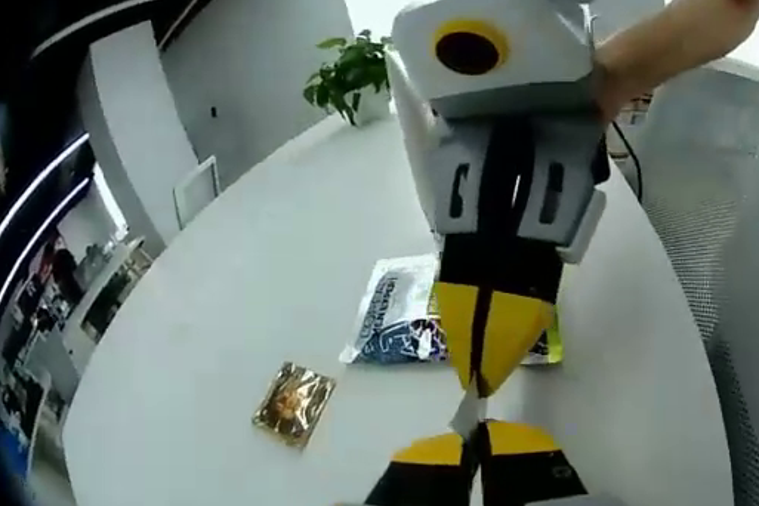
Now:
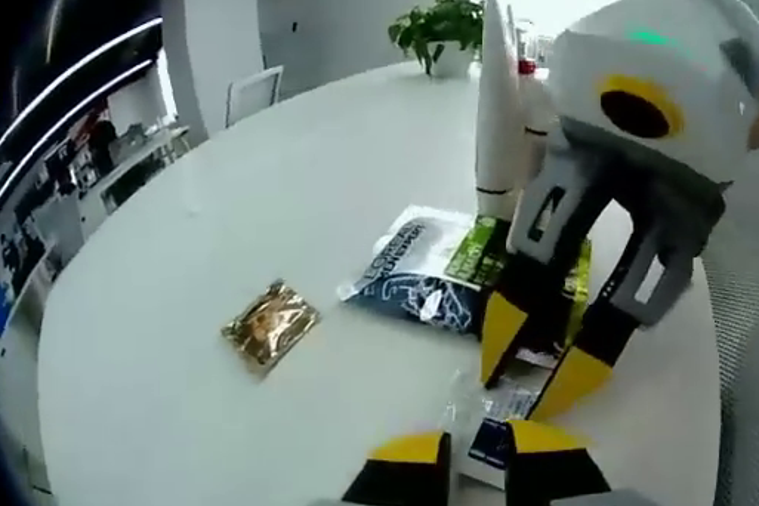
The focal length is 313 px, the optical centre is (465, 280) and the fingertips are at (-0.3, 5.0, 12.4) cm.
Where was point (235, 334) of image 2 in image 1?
[265, 420]
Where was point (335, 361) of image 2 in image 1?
[362, 416]
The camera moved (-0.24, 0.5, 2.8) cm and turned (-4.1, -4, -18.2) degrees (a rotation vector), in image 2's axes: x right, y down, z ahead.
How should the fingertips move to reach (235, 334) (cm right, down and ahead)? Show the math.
Match in image 1: (265, 420)
Lens distortion: too large to triangulate
Depth ~ 17.5 cm
Right of the camera ~ -16.3 cm
Down from the camera ~ 3.9 cm
Offset = (right, down, depth) - fingertips = (-16.3, 3.9, 17.5) - (-0.3, 5.0, 12.4) = (-16.0, -1.1, 5.1) cm
Is that point where the fingertips would close? no
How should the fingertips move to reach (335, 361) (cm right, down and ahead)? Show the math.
Match in image 1: (362, 416)
Lens distortion: too large to triangulate
Depth ~ 16.5 cm
Right of the camera ~ -7.5 cm
Down from the camera ~ 4.7 cm
Offset = (right, down, depth) - fingertips = (-7.5, 4.7, 16.5) - (-0.3, 5.0, 12.4) = (-7.2, -0.3, 4.1) cm
Is that point where the fingertips would close? no
